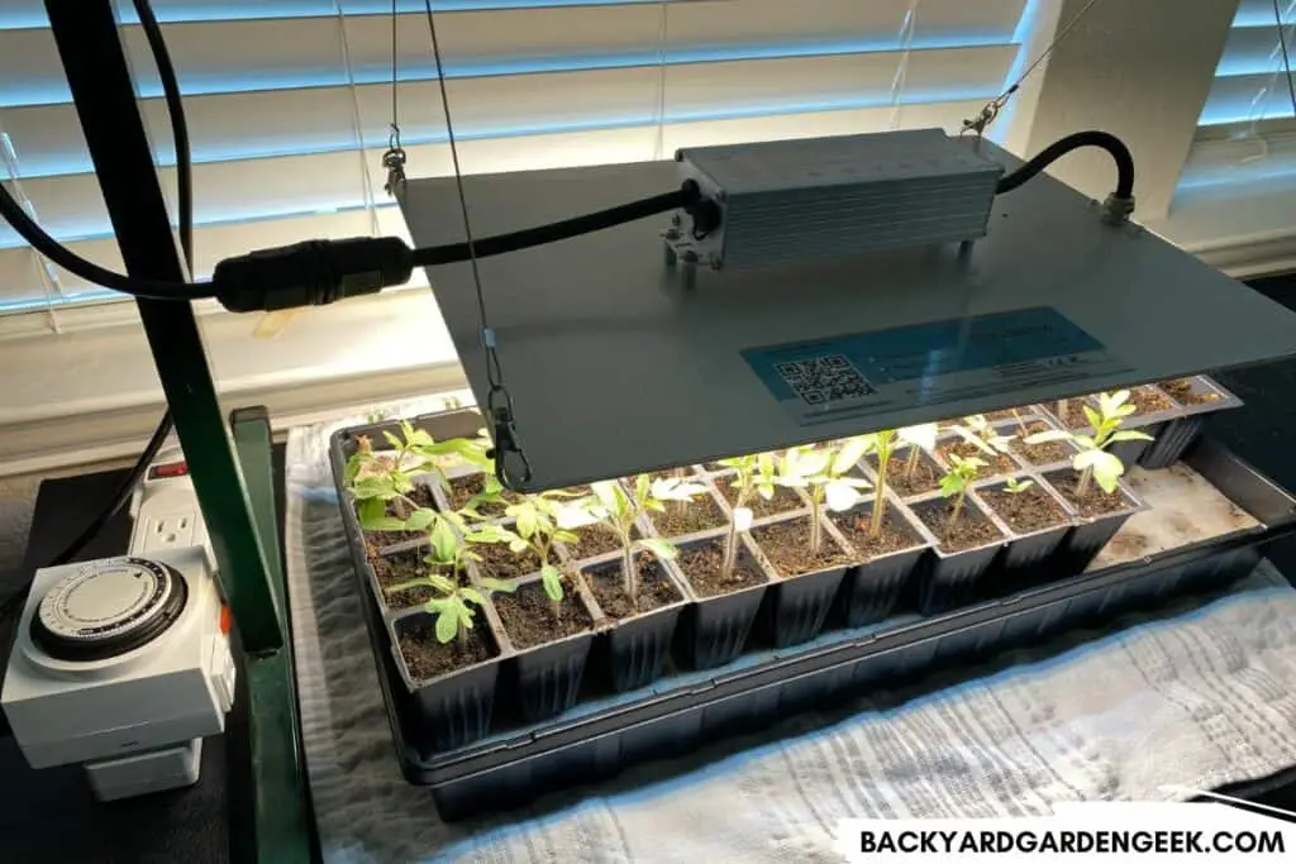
[INFO] camera range to the spot at <709, 335> (metres): 0.693
[INFO] the wire clip @ <505, 440> / the blue label on light panel @ <929, 364> distance (metres): 0.202
[INFO] distance camera to the wire clip @ <505, 440> (metres): 0.602
[INFO] the qr code sticker camera depth (metres): 0.665
[INFO] farther one between the spot at <873, 715> and the blue label on light panel: spot at <873, 715>
[INFO] viewer distance to the spot at <876, 271> (metres): 0.746
